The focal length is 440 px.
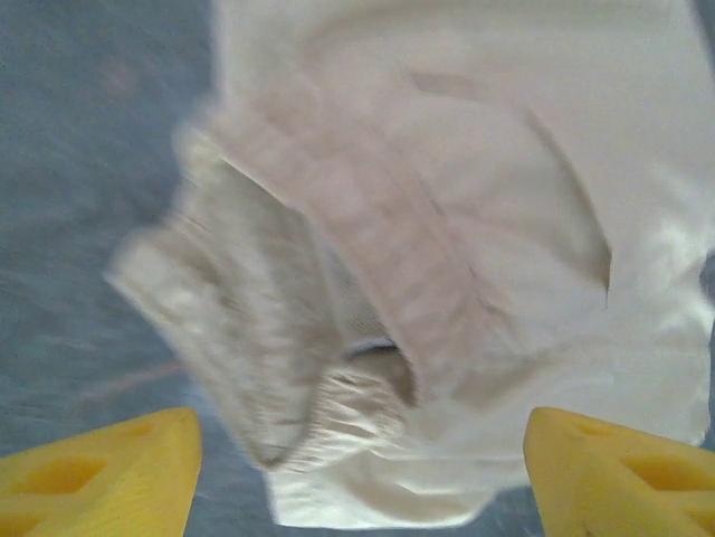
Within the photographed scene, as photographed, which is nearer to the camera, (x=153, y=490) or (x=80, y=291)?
(x=153, y=490)

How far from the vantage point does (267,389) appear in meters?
0.192

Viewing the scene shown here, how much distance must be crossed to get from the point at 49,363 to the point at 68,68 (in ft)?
0.588

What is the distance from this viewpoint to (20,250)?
0.267 metres

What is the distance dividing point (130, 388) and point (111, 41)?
0.669 feet

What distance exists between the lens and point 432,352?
0.481ft

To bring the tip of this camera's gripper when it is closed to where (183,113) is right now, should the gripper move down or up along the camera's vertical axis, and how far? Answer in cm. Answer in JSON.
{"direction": "up", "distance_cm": 12.0}

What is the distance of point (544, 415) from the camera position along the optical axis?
0.086 meters

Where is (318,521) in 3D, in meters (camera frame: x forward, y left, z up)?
(0.233, 0.023, -0.138)

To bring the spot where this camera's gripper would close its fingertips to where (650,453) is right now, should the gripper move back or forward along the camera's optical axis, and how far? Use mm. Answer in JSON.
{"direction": "back", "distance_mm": 23}

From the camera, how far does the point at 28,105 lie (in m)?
0.254

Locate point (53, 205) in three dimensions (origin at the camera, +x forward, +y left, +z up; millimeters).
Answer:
(260, 186, 36)

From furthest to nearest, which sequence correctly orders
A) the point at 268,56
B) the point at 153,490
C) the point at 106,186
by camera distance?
the point at 106,186
the point at 268,56
the point at 153,490

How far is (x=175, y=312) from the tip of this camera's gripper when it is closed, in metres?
0.137

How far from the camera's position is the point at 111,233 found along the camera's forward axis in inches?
10.15

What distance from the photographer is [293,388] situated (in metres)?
0.189

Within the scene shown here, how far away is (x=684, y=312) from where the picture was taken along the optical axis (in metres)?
0.193

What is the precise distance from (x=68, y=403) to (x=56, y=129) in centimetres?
17.0

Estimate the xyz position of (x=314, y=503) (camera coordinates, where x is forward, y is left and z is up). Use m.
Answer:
(0.225, 0.025, -0.124)

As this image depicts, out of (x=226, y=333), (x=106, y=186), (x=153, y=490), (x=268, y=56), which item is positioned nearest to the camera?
(x=153, y=490)

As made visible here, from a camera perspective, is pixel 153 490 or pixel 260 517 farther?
pixel 260 517

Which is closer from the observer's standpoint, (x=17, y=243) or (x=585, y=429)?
(x=585, y=429)

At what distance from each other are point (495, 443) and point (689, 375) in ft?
0.313

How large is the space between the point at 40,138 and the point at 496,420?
29.5cm

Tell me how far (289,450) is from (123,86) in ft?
0.710

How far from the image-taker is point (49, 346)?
27.3cm

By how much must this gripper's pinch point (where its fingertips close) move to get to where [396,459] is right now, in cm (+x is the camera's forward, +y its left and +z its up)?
(12.3, -1.6, -6.1)
